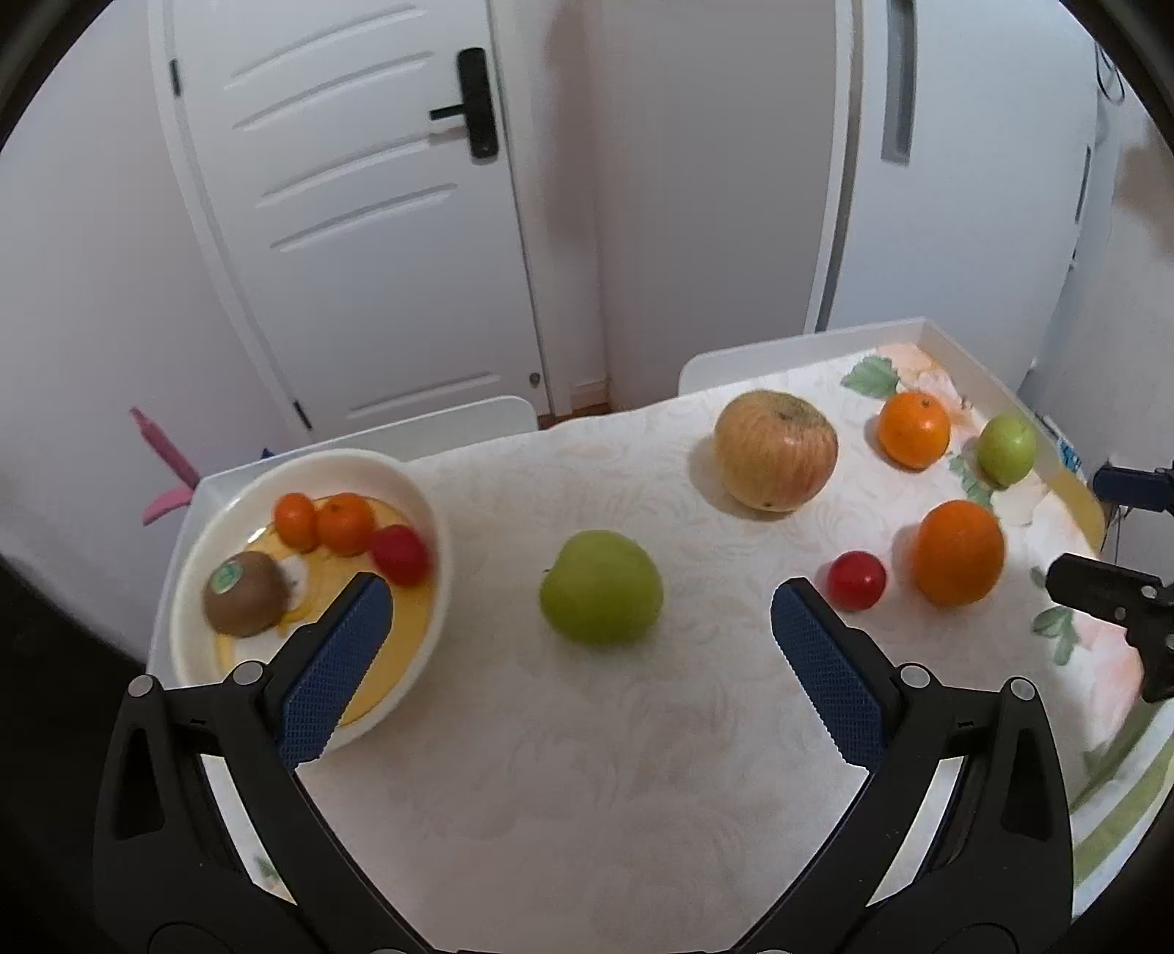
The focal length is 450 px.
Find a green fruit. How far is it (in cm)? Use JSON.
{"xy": [601, 594], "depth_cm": 18.1}
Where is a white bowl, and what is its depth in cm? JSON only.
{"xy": [328, 472], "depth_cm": 26.4}
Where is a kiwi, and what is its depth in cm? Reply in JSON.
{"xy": [246, 591], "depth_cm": 19.1}
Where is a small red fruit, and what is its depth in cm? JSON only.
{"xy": [397, 548], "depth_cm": 22.2}
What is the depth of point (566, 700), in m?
0.188
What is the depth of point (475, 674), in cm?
19.7
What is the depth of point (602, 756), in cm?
17.1
